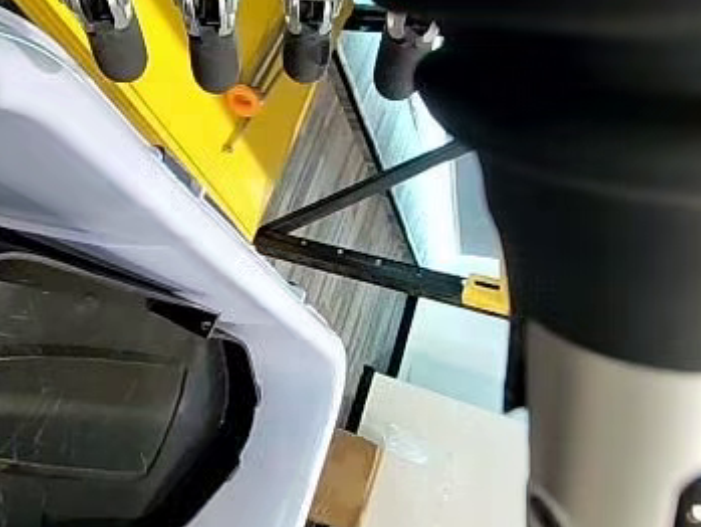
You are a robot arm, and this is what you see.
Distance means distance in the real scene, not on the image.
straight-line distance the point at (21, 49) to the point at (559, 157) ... 14.5cm
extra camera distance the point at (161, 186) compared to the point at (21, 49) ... 9.1cm
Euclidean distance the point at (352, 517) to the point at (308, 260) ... 81.1cm
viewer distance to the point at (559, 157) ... 5.6cm
